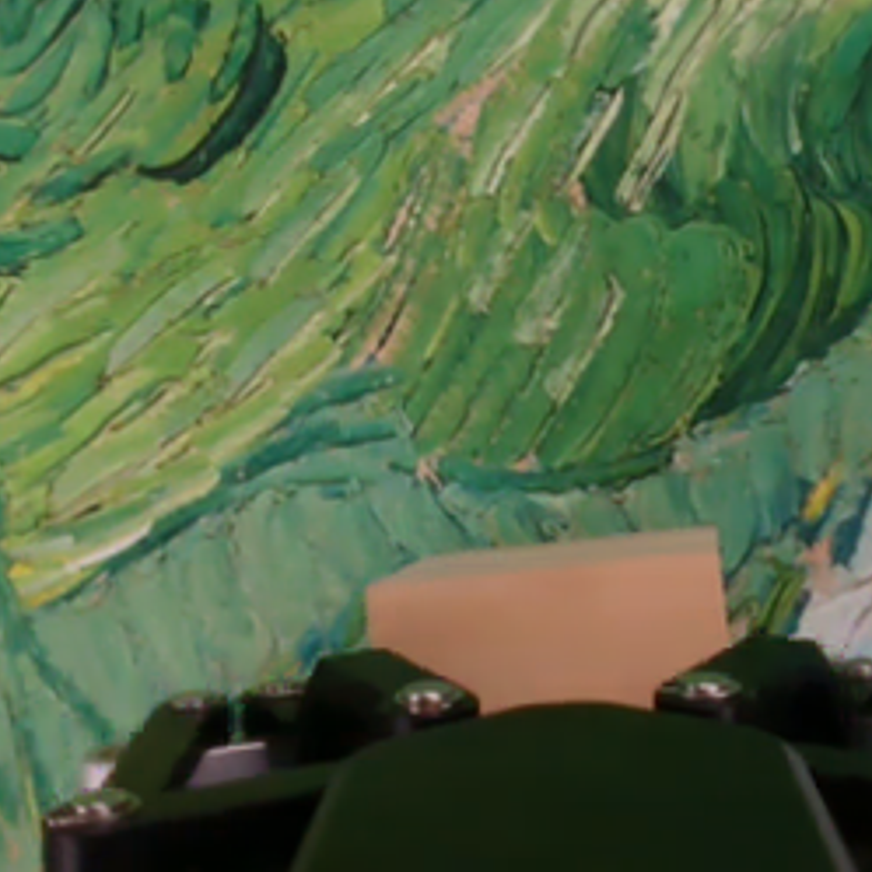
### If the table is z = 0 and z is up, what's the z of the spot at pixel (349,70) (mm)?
Its height is 0 millimeters.

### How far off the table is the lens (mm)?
It's 326 millimeters up.

